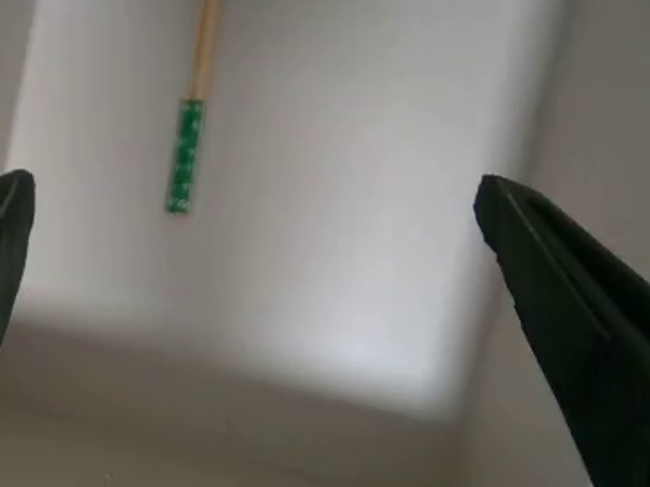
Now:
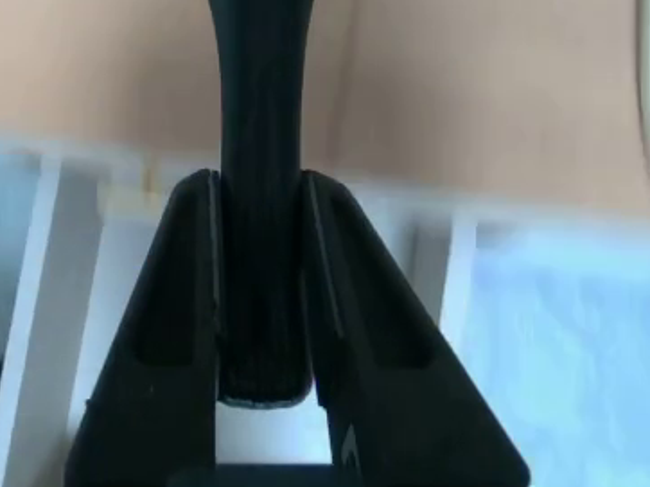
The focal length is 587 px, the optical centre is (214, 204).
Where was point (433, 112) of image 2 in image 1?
out of view
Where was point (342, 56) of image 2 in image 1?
out of view
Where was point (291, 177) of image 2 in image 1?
on the gripper
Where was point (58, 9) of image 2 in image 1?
out of view
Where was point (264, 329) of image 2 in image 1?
moved
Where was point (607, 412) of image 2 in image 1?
out of view
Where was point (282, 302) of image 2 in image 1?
moved
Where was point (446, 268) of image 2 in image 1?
out of view
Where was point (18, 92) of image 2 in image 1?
out of view
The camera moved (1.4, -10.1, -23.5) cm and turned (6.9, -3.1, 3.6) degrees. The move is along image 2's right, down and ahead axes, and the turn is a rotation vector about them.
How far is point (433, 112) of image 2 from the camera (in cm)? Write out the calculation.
In image 1: out of view, so can't triangulate
Depth by eye ≈ 20.7 cm
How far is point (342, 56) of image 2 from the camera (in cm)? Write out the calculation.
In image 1: out of view, so can't triangulate
Depth by eye ≈ 21.1 cm
